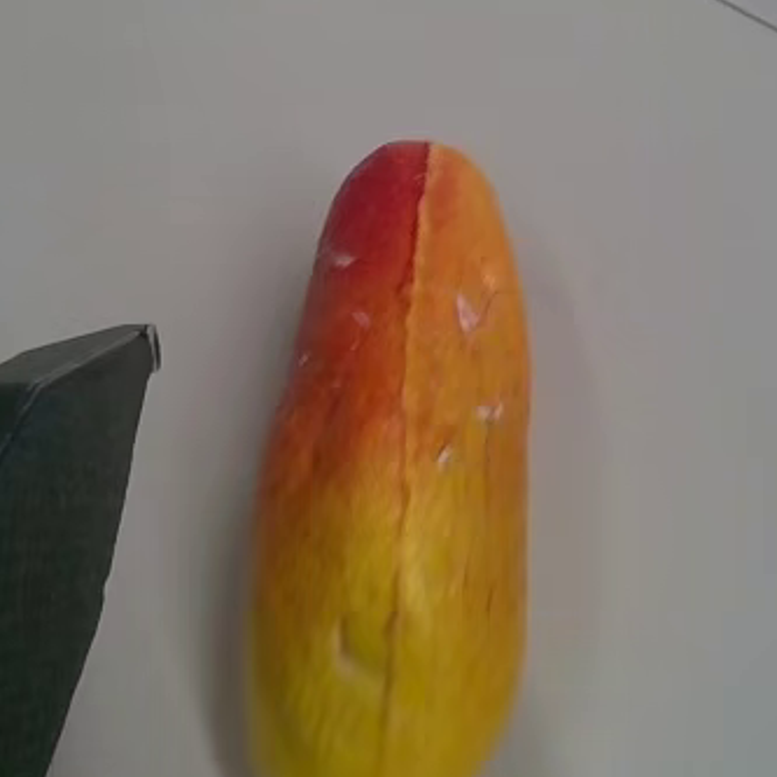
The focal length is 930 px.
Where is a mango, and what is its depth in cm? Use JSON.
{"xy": [386, 486], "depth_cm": 13.1}
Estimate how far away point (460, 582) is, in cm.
13.0
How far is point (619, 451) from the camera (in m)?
0.181
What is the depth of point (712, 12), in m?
0.304
